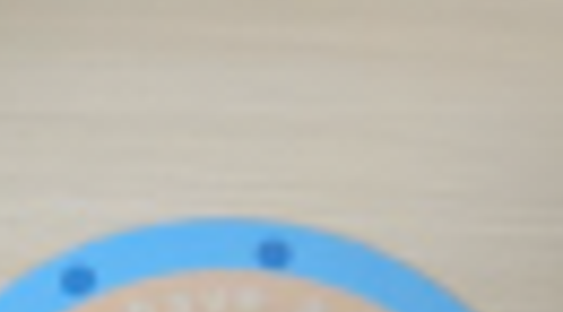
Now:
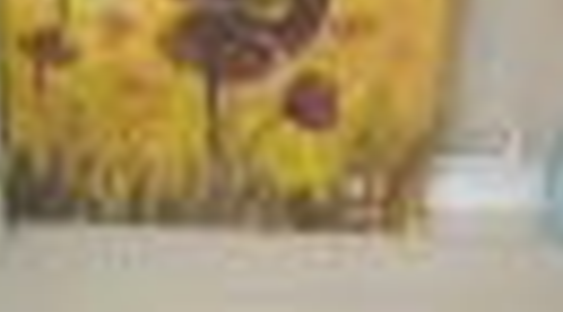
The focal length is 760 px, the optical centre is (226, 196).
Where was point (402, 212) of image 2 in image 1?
out of view
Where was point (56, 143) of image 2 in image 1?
out of view
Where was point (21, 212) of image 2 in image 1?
out of view
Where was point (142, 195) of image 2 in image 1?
out of view
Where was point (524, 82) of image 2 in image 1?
out of view
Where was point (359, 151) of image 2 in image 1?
out of view
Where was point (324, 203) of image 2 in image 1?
out of view
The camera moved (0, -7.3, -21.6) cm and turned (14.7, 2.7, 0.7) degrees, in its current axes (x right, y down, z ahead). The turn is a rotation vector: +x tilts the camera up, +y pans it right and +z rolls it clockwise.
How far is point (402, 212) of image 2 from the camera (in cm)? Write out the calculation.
Same point in image 1: out of view, so can't triangulate
Estimated depth ≈ 60.2 cm
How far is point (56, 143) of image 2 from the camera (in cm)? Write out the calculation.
Same point in image 1: out of view, so can't triangulate
Estimated depth ≈ 58.0 cm
